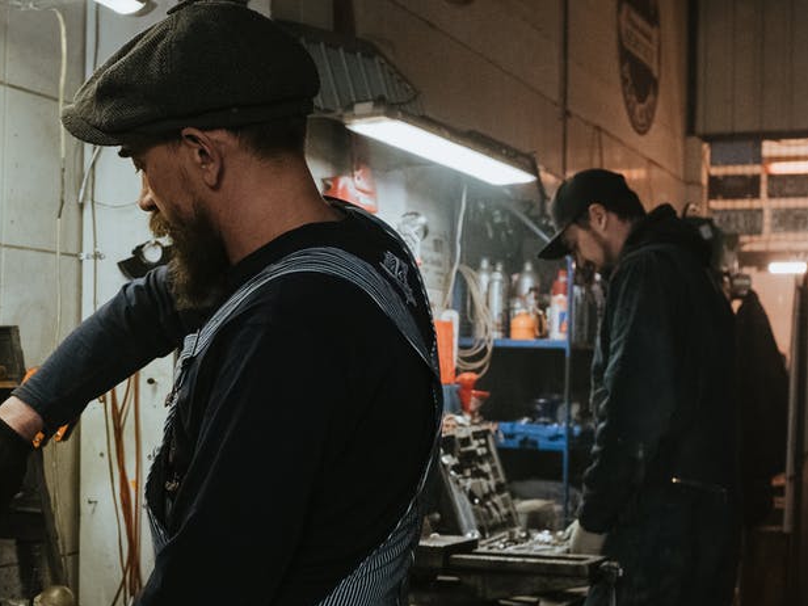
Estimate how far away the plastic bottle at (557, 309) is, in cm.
527.3
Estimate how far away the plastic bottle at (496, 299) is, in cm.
544.5
